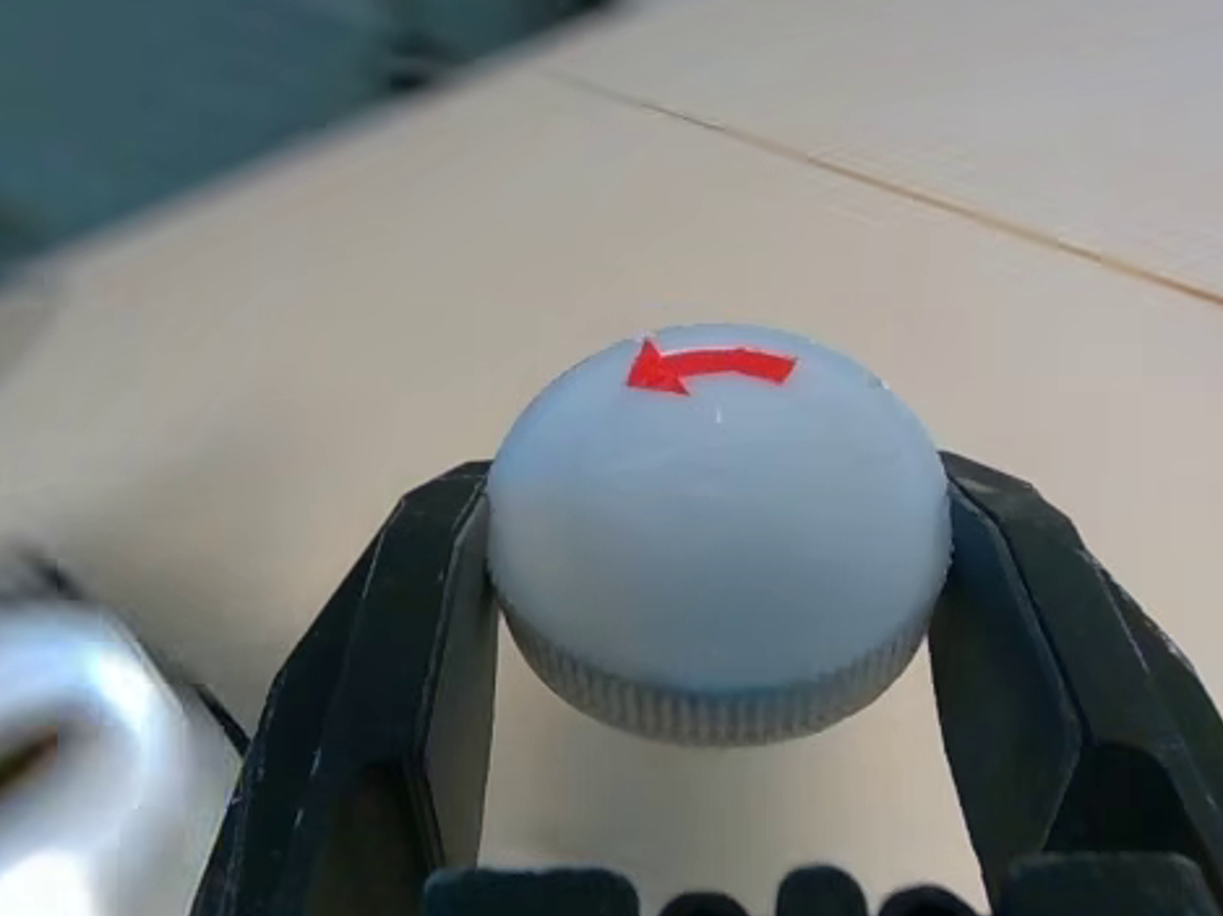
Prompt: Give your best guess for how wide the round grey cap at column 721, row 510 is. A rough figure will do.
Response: Somewhere near 5 centimetres.

